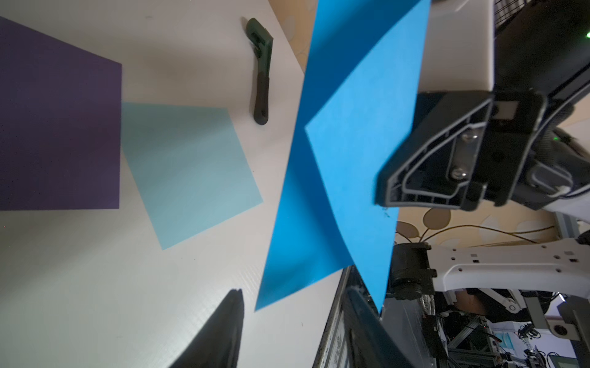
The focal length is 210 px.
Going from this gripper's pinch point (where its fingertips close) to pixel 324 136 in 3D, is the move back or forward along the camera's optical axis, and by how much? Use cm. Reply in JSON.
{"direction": "back", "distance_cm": 3.1}

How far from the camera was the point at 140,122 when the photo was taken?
21.5cm

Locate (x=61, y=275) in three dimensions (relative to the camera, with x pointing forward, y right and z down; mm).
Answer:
(147, -167, 63)

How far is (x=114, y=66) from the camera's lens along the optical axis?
0.21m

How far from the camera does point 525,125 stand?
12.6 centimetres

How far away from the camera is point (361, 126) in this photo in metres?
0.07

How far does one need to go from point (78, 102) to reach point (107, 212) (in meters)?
0.10

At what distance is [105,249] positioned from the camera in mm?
168

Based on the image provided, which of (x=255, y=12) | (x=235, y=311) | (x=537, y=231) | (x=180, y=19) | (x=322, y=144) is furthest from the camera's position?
(x=537, y=231)

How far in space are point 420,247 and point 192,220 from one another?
39.6cm

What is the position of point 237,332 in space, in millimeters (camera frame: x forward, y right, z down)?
(90, -25, 62)

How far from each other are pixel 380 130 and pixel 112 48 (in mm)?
283

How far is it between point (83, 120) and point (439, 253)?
0.51 m

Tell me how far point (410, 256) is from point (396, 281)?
51 millimetres

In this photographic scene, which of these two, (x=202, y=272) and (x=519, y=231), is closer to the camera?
(x=202, y=272)

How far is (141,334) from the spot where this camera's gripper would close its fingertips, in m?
0.16

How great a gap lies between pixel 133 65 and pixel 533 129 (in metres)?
0.35

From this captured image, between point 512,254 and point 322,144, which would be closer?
point 322,144

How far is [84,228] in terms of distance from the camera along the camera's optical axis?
162 mm

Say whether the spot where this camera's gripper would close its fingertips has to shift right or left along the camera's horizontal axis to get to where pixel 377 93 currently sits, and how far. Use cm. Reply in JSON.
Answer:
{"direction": "right", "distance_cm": 2.9}

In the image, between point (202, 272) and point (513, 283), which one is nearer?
point (202, 272)

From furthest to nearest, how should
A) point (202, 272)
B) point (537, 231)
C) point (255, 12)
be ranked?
point (537, 231) → point (255, 12) → point (202, 272)

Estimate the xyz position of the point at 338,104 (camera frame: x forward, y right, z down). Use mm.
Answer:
(64, 14, -23)

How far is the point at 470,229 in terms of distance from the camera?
0.62 meters

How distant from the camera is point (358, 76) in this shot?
0.213ft

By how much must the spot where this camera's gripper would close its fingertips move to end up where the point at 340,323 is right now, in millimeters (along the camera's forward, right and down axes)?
(272, 83, 187)

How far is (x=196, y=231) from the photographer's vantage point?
22.7cm
